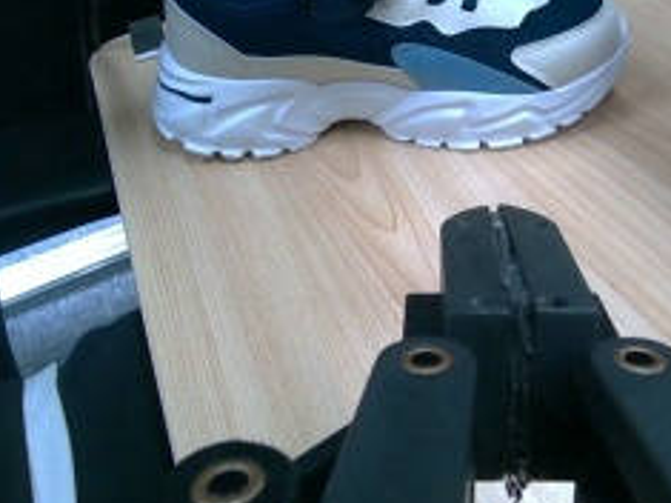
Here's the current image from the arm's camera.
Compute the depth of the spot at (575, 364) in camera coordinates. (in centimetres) Approx. 7.1 cm.
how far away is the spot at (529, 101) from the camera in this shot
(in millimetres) Approx. 256 mm.
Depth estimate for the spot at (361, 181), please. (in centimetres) Approx. 27.7 cm.
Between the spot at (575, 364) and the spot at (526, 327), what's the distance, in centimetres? Approx. 0.7 cm.
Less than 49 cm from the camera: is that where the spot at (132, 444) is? Yes.
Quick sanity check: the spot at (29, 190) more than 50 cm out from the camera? No.
